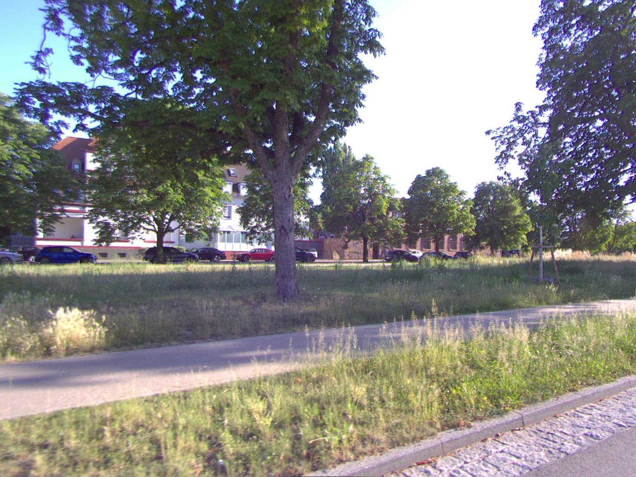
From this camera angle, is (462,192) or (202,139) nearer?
(202,139)

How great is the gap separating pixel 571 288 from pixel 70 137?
166 feet

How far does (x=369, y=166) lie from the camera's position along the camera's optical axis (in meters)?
38.6

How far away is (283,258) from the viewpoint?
8.62 meters

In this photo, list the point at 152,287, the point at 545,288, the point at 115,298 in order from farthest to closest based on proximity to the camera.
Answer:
1. the point at 545,288
2. the point at 152,287
3. the point at 115,298

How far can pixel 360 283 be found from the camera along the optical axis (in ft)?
33.8

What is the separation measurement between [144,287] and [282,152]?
4.41 m

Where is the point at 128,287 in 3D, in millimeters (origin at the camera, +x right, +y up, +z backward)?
(-4354, -1091, -9141)

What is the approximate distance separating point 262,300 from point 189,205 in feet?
75.5

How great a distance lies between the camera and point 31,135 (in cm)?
2534

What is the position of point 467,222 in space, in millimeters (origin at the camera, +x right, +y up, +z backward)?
(16552, 1716, -42891)

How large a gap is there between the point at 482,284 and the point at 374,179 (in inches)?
1135

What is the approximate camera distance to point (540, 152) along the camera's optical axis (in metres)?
14.2

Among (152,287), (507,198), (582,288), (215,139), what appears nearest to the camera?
(152,287)

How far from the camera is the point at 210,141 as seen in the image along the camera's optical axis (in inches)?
450

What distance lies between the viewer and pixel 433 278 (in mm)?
13401

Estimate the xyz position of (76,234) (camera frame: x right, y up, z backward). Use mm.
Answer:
(-23822, 373, -39402)

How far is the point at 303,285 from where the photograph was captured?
955 centimetres

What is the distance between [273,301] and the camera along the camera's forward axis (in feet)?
25.5

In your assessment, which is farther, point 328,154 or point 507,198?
point 507,198

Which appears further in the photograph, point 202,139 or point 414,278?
point 414,278

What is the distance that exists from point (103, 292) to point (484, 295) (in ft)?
27.2

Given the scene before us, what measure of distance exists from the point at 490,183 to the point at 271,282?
46.7m
